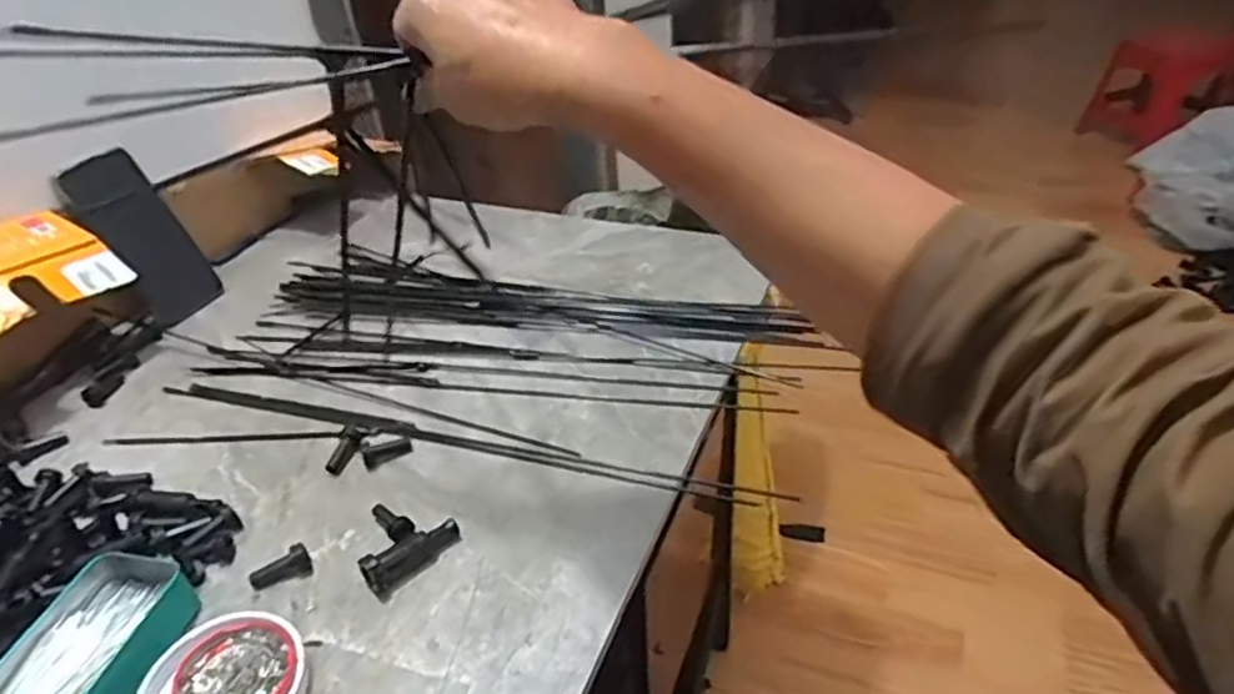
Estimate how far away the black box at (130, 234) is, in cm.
75.5
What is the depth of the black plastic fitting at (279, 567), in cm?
50.3
